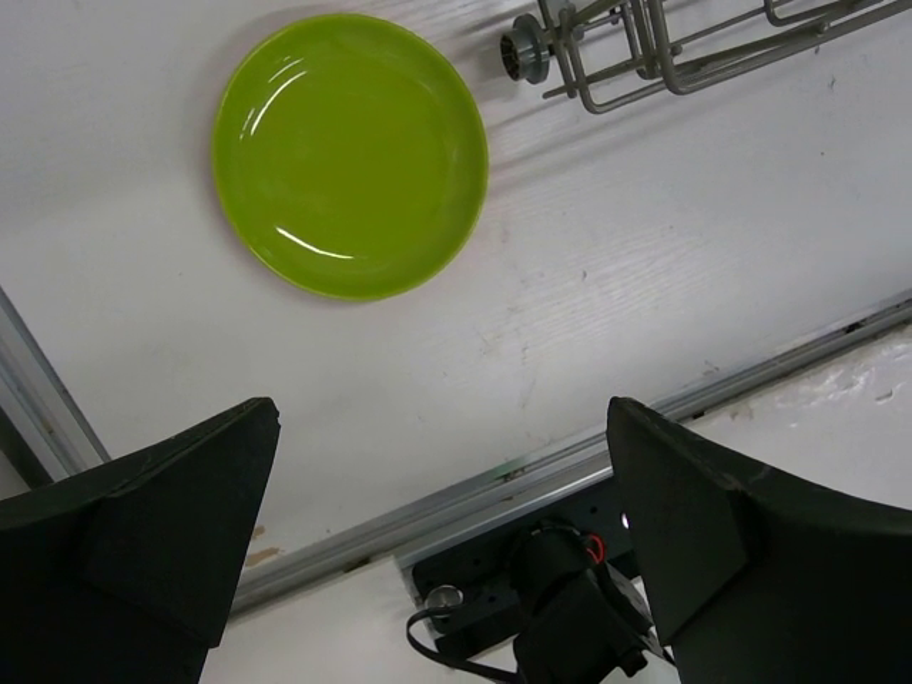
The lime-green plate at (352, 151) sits 22.3 cm from the gripper's fingertips.
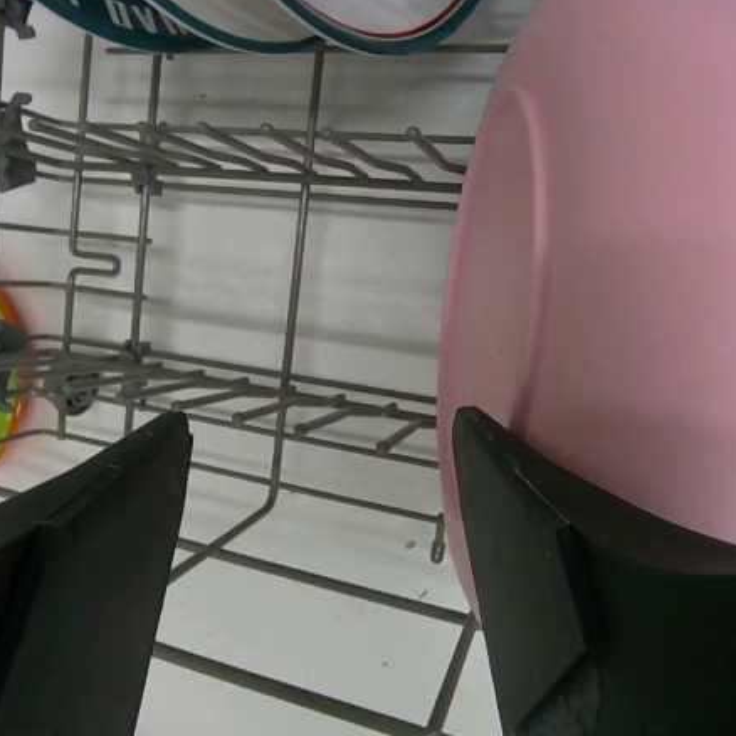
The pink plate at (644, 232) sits 7.7 cm from the gripper's fingertips.
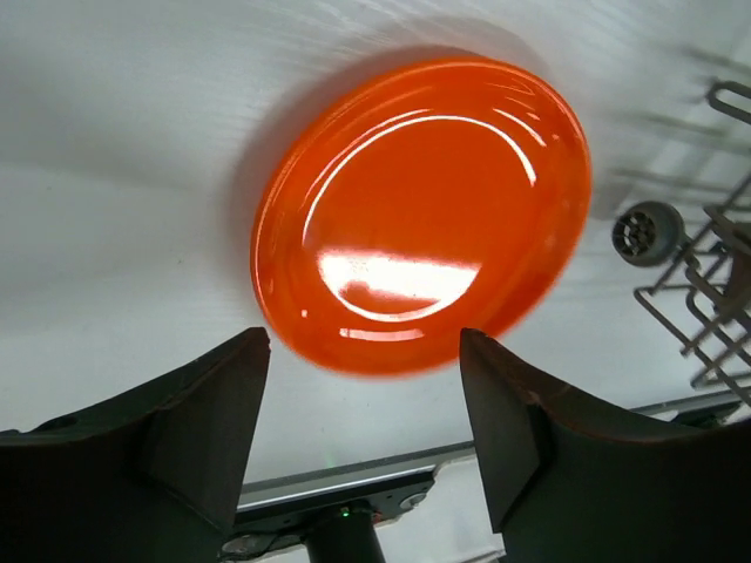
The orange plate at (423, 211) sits 7.8 cm from the gripper's fingertips.
